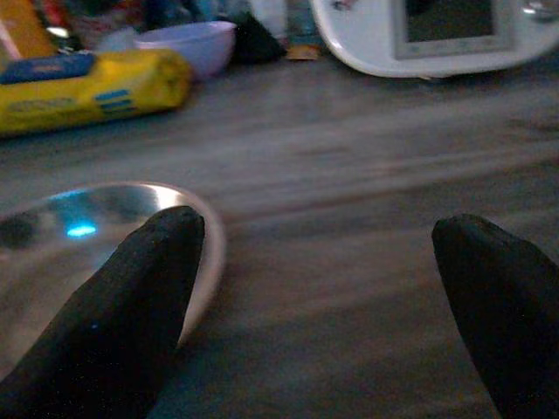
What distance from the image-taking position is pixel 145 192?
0.200m

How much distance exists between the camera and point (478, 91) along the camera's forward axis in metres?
0.338

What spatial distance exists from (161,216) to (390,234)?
0.447ft

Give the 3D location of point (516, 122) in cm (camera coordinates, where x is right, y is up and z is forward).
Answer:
(18.6, 6.4, 27.7)

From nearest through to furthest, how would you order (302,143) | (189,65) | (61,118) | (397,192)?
(397,192) → (302,143) → (61,118) → (189,65)

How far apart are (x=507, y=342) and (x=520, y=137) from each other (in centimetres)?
24.1

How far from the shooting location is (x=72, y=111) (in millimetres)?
351

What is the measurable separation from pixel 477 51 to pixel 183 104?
31.8 centimetres

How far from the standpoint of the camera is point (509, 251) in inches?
2.93

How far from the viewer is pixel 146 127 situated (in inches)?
14.61

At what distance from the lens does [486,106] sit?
1.011 ft

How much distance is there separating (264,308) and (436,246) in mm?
88

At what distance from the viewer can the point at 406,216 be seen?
0.662 feet

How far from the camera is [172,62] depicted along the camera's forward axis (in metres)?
0.392

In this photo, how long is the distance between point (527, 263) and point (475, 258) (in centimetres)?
1.1

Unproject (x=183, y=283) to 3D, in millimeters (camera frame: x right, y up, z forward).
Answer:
(-23, -19, 85)

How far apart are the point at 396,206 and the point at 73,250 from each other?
0.186 meters

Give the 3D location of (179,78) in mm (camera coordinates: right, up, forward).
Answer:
(-112, 141, 397)

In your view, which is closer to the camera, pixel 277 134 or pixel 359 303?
pixel 359 303

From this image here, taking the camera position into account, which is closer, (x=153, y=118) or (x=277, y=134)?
(x=277, y=134)

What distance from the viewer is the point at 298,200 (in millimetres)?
228

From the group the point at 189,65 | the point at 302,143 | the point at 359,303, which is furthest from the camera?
the point at 189,65
